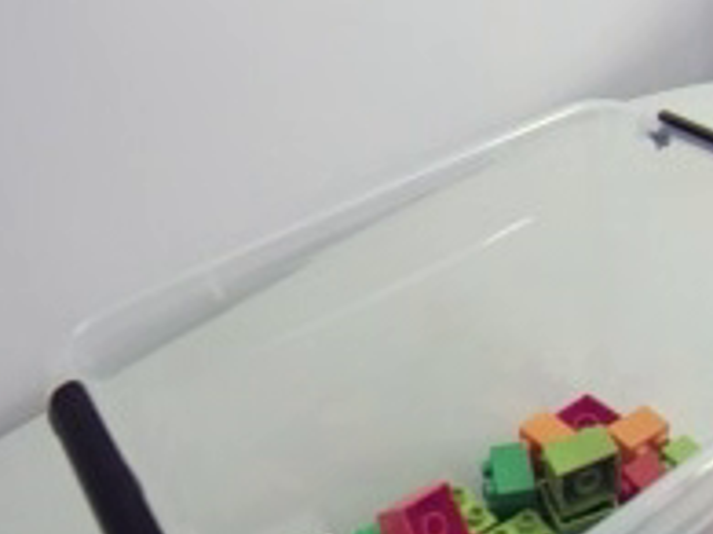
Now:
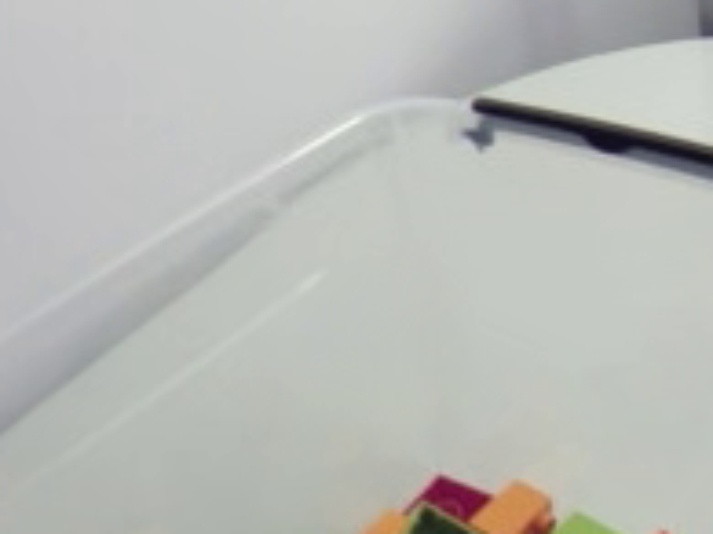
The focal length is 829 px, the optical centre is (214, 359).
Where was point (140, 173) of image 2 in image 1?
[367, 114]
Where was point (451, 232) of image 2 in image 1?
[626, 205]
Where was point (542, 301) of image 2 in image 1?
[684, 268]
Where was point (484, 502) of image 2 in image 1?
[616, 419]
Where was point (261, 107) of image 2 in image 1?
[472, 74]
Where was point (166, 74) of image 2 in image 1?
[399, 34]
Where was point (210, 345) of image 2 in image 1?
[445, 255]
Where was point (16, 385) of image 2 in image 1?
[313, 258]
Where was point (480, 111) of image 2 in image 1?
[663, 121]
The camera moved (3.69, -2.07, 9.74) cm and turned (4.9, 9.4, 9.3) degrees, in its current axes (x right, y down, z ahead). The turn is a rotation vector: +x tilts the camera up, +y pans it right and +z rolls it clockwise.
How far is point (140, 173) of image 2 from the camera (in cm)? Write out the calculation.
Same point in image 1: (367, 114)
Lens distortion: too large to triangulate
Depth by eye ≈ 53.8 cm
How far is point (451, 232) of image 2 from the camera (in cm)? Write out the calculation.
Same point in image 1: (626, 205)
Lens distortion: too large to triangulate
Depth by eye ≈ 28.2 cm
